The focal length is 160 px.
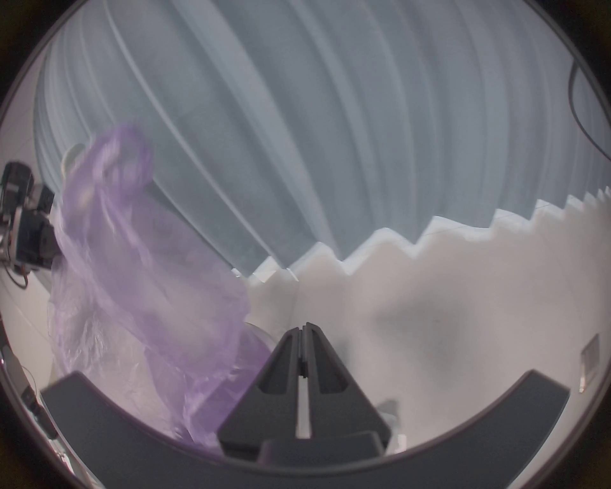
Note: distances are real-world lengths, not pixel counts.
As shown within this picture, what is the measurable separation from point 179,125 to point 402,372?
2.260 ft

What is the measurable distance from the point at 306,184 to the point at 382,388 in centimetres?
43.7

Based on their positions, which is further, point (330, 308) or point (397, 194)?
point (330, 308)

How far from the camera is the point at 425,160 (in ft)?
0.84

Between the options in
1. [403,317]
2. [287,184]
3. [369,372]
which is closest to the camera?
[369,372]

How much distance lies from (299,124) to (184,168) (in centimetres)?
34.7

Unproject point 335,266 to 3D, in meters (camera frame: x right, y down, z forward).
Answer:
(0.096, 0.064, 0.505)

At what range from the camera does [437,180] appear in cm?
30.8

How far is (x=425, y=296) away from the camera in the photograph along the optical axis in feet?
1.06

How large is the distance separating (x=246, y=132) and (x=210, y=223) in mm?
297

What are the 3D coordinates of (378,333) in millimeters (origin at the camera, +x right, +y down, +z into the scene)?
(165, 196, 324)

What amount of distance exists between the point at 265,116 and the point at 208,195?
298mm

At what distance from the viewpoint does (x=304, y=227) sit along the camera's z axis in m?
0.51

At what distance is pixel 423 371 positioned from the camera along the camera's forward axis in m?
0.23

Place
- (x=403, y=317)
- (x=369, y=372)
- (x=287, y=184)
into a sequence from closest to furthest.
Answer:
(x=369, y=372), (x=403, y=317), (x=287, y=184)

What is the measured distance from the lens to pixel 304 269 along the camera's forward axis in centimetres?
55.8

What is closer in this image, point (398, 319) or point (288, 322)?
point (398, 319)

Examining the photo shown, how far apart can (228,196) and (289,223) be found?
0.606 feet

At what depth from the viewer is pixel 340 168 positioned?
1.078ft

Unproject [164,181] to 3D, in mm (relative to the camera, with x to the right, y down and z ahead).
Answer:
(-397, -182, 358)

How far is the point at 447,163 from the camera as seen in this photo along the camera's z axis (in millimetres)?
274

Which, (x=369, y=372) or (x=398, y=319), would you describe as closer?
(x=369, y=372)

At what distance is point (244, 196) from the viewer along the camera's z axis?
39.2 centimetres
